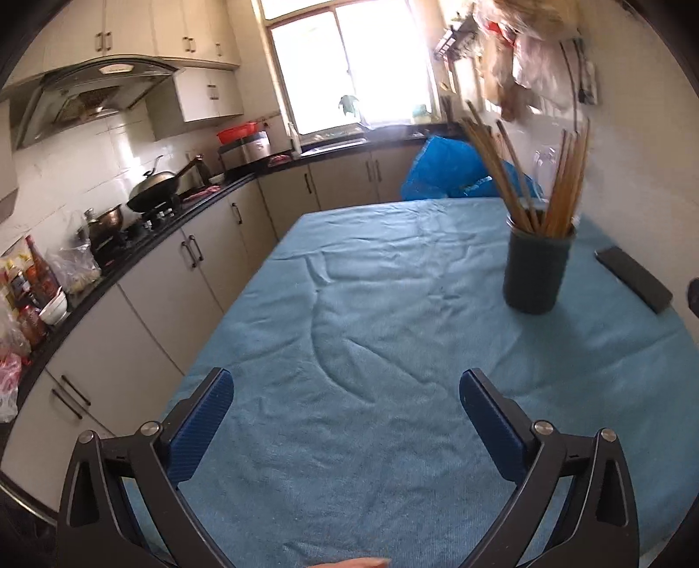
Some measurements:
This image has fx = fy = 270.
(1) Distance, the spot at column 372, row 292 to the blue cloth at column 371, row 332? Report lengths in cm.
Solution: Approximately 7.3 cm.
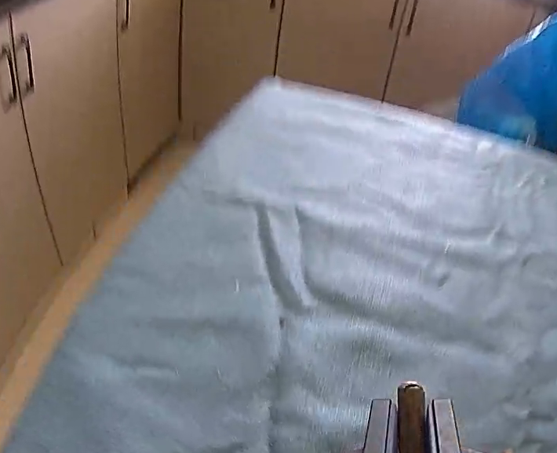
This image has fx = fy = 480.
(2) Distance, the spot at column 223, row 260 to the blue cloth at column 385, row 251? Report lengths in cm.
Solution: Approximately 12.7 cm.
